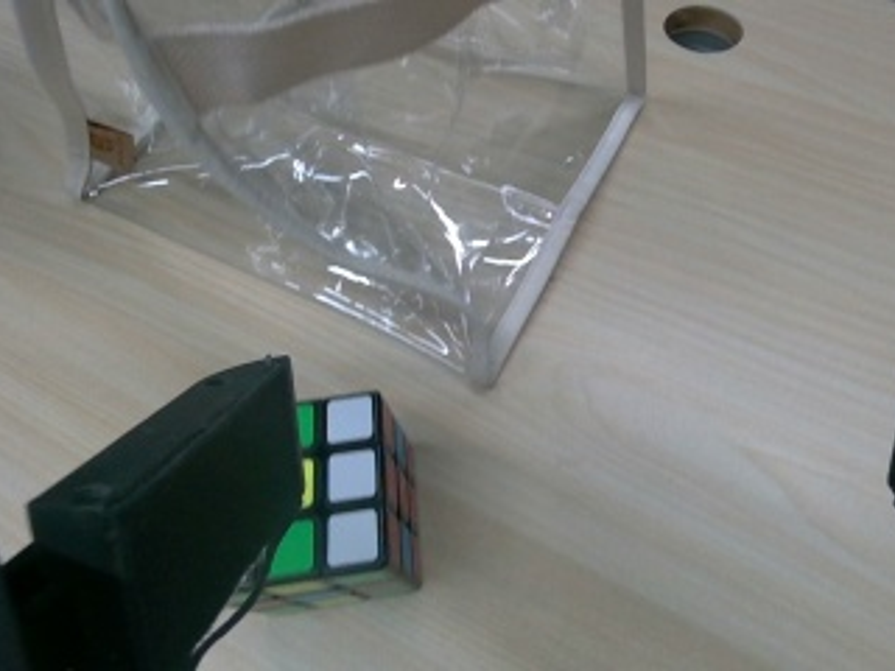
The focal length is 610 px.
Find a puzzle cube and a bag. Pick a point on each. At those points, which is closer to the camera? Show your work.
Puzzle cube: at (348, 552), depth: about 17.3 cm
Bag: at (373, 138), depth: about 33.6 cm
Compare the depths: 17.3 < 33.6
Answer: puzzle cube
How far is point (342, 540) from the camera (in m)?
0.17
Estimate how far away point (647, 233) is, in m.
0.30
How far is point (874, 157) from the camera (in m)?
0.33
